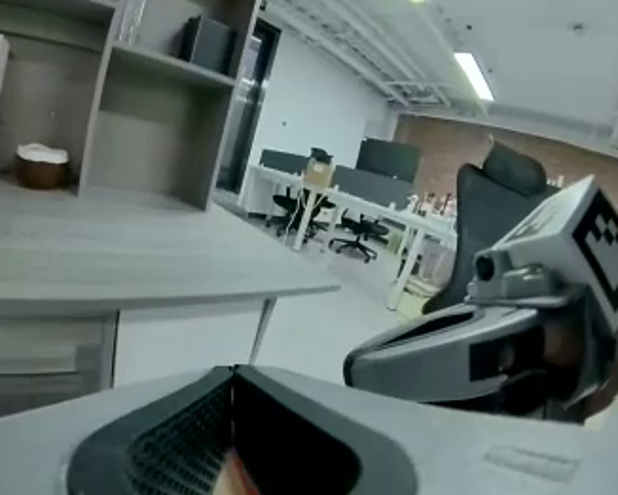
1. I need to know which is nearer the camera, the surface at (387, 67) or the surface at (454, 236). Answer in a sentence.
The surface at (454, 236) is closer to the camera.
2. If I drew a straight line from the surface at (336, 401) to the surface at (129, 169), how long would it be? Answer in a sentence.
It comes to 62.3 centimeters.
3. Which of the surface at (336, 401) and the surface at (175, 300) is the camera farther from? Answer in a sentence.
It would be the surface at (175, 300).
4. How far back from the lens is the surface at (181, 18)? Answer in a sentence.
The camera is 47.2 centimeters from the surface at (181, 18).
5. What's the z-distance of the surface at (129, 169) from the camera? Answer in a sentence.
It's roughly 52.0 centimeters from the lens.
